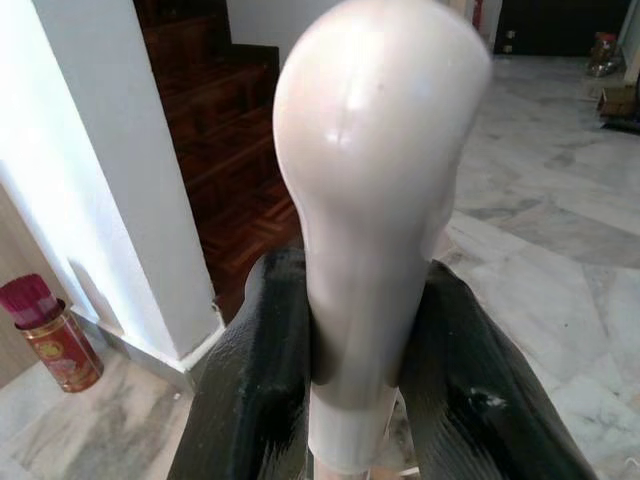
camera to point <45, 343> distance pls The depth is 37.1 in.
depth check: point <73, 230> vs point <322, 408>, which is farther The farther one is point <73, 230>.
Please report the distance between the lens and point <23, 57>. I'd estimate 24.0 in.
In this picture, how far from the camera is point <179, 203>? Depth: 32.9 in.
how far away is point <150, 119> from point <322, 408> Estimated: 29.6 in.
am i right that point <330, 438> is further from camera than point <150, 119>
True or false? false
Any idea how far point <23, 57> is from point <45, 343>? Roughly 25.3 in in a straight line.
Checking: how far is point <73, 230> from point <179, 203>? About 9.8 in.
